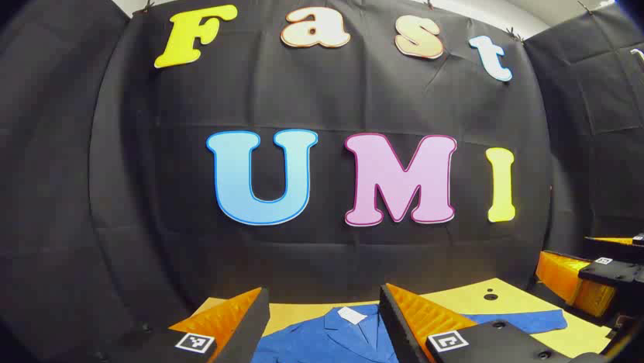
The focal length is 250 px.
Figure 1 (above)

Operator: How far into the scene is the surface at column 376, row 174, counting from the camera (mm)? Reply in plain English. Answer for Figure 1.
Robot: Close to 709 mm.
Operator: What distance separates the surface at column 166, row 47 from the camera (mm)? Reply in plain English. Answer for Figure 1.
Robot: Close to 658 mm.
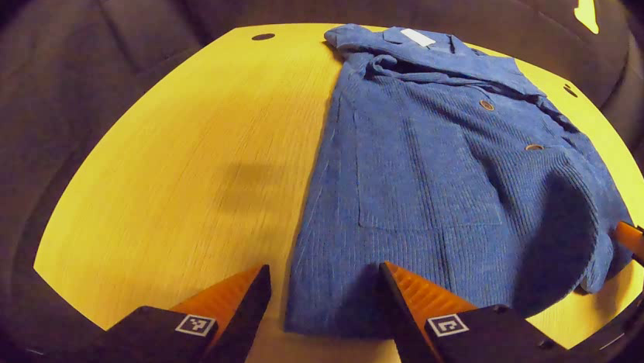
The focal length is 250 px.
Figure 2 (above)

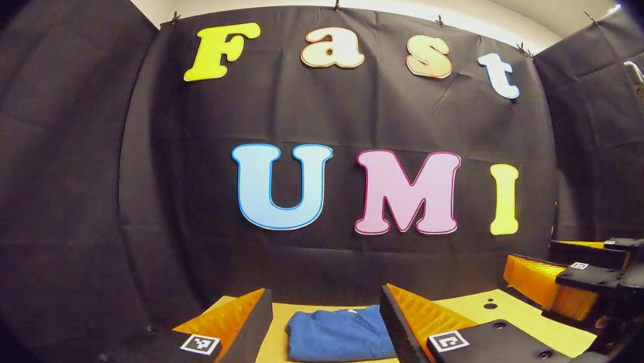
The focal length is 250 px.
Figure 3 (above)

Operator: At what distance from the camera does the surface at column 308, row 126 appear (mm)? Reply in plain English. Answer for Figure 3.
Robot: 759 mm or so.
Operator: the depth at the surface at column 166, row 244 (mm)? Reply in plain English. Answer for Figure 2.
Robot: I'd say 157 mm.
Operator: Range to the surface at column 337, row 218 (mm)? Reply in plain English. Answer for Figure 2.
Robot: It's about 164 mm away.
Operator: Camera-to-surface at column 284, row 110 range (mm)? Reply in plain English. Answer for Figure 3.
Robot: 757 mm from the camera.
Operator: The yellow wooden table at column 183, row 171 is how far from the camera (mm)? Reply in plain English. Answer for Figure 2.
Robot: About 200 mm.
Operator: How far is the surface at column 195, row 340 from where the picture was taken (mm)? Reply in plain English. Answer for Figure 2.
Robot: Its depth is about 59 mm.
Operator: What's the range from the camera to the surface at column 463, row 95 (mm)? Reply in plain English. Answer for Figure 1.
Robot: About 703 mm from the camera.
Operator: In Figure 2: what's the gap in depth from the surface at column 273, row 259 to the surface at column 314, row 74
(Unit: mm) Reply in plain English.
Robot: 139 mm behind.
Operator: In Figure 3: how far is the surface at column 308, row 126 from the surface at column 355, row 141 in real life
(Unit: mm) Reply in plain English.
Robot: I'd say 157 mm.
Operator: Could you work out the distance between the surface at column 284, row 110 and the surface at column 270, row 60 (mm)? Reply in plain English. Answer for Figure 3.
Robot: Somewhere around 235 mm.
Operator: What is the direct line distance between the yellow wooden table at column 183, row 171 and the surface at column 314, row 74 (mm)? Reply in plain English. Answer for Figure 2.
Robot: Straight line: 207 mm.
